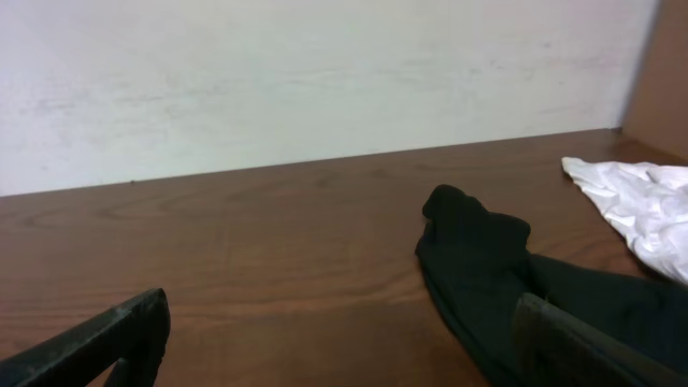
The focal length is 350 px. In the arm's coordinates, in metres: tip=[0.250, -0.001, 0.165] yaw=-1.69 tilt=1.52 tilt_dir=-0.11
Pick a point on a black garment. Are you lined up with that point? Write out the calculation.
Black garment: pixel (481, 268)
Spot straight below the gripper: below the image
Gap right in the image ≈ 0.105 m
Gap up in the image ≈ 0.176 m
Image right, in the arm's axes = (cos(yaw), sin(yaw)) = (cos(-1.69), sin(-1.69)) = (-0.119, -0.993)
Image up, in the arm's axes = (-sin(yaw), cos(yaw)) = (0.993, -0.119)
Move = gap right × image right + gap up × image up = 0.105 × (-0.119, -0.993) + 0.176 × (0.993, -0.119) = (0.162, -0.125) m
Target = tip + move = (0.250, -0.001) + (0.162, -0.125) = (0.412, -0.126) m
Length of the move = √(0.162² + (-0.125)²) = 0.205 m
Lined up (within 0.02 m)? 0.205 ≥ 0.02, so no
